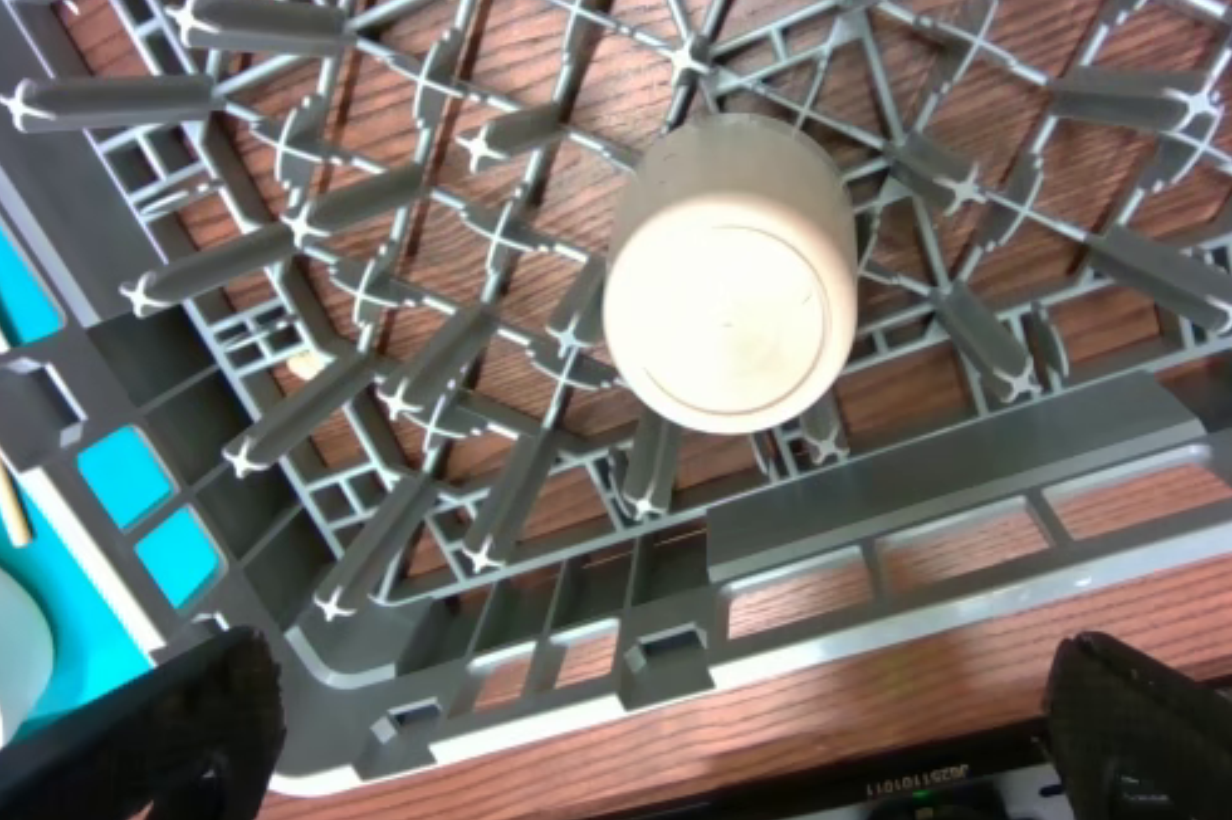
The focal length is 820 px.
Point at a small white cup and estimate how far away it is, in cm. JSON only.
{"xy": [725, 277], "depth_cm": 17.5}
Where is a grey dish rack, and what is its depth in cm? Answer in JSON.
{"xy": [1074, 428], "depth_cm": 26.6}
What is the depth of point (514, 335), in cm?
29.9
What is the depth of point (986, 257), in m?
0.283
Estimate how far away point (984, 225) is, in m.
0.271
